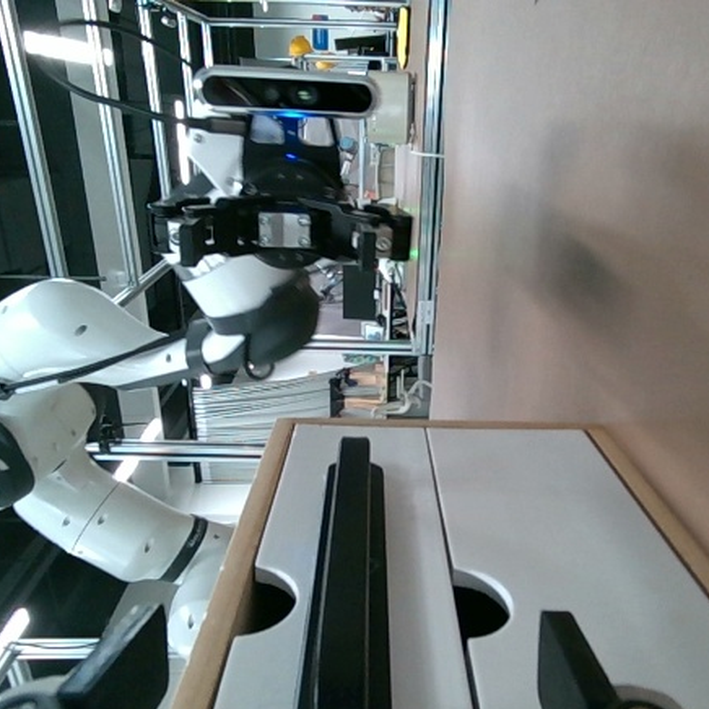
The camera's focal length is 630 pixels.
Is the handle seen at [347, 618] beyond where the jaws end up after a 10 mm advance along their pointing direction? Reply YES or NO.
YES.
